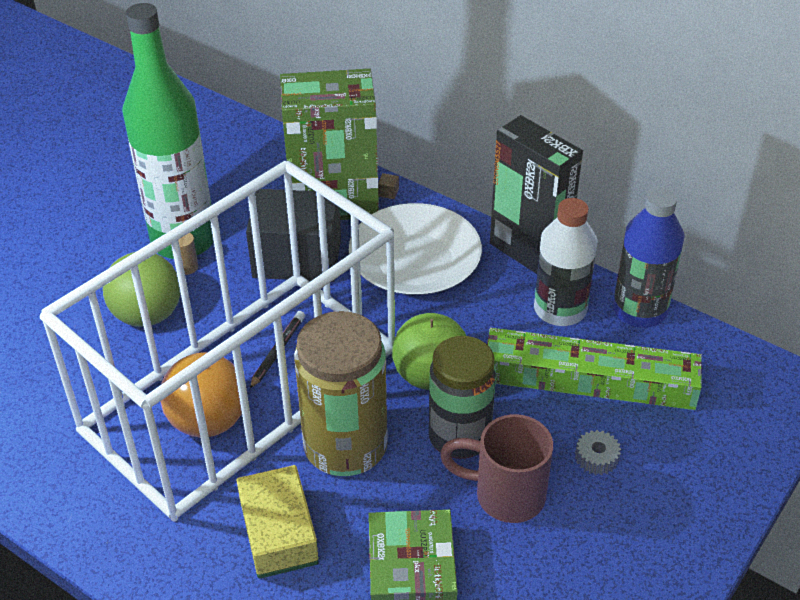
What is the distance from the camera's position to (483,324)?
1293 mm

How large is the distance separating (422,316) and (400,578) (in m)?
0.28

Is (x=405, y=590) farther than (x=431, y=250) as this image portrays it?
No

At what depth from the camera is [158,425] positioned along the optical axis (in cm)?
119.9

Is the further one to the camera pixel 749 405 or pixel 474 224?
pixel 474 224

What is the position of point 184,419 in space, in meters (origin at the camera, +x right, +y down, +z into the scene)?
(-0.205, 0.114, 1.143)

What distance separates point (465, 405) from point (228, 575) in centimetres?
26.3

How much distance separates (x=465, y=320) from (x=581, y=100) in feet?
1.59

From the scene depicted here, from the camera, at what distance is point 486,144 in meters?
1.80

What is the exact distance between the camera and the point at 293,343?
4.185 feet

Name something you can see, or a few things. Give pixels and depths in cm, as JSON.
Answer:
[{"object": "mug", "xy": [511, 451], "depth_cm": 114.0}, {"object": "gear", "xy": [601, 458], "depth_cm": 114.7}]

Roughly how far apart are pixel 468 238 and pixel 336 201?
23.5cm

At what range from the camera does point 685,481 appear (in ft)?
3.76

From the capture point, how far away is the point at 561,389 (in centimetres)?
122.1

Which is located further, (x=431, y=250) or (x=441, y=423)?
(x=431, y=250)

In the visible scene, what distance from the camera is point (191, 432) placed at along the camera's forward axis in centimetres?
115.5

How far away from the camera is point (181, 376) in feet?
3.33

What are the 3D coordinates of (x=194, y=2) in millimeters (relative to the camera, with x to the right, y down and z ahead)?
(-345, -500, 2013)
